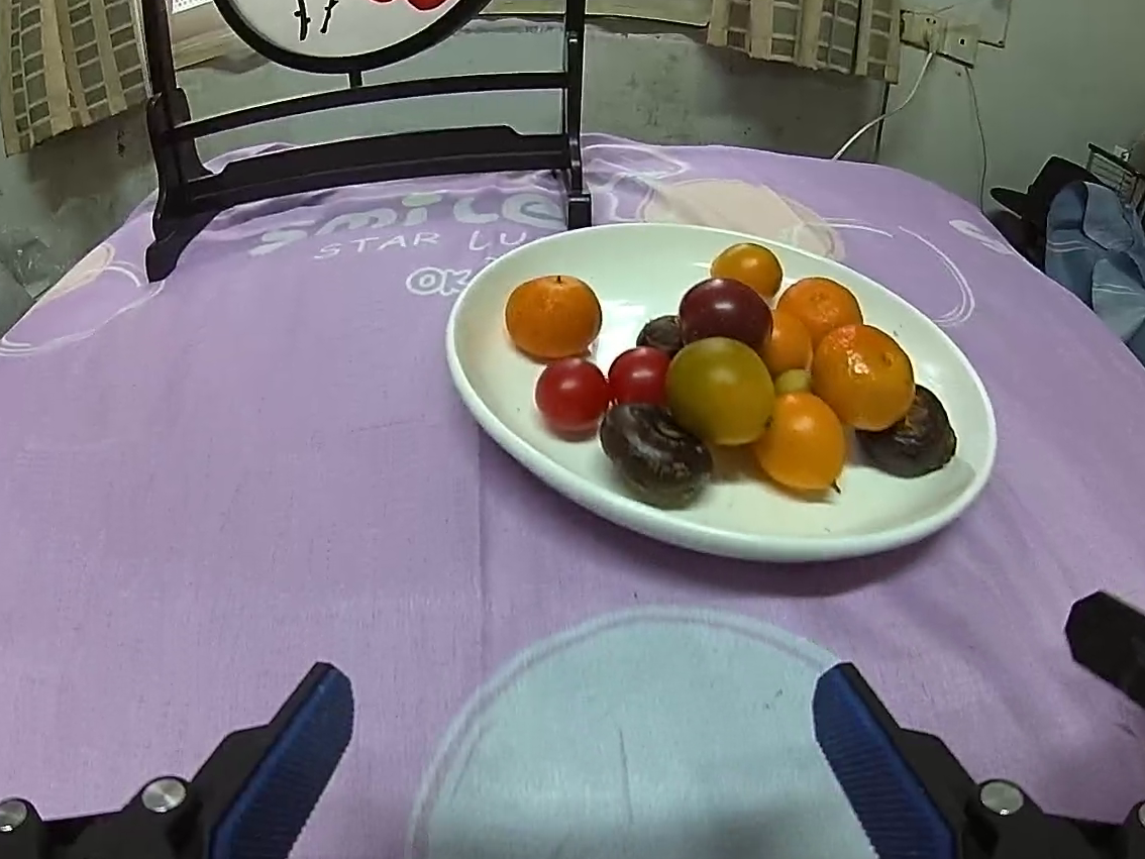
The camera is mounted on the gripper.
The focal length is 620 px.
[request] What is the distance between the camera and the round persimmon painting?
[reply] around 33.2 cm
[request] how wide the green-yellow fruit is?
[reply] around 4.0 cm
[request] How far apart, point to point, are the dark plum located at (725, 313) and the green-yellow fruit located at (720, 389)?
[reply] around 4.4 cm
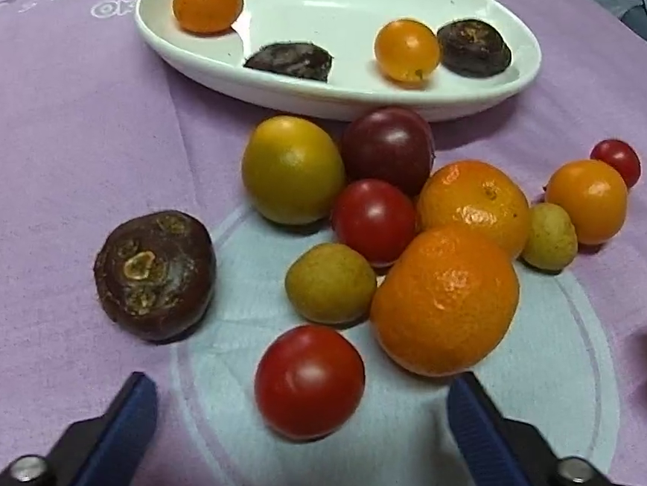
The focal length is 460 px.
[request] What is the distance between the camera and the dark brown fruit?
[reply] around 13.4 cm
[request] how wide the red tomato is?
[reply] around 3.1 cm
[request] How far apart, point to point, are the red tomato located at (310, 381) and the dark brown fruit located at (156, 275)?
[reply] around 5.7 cm
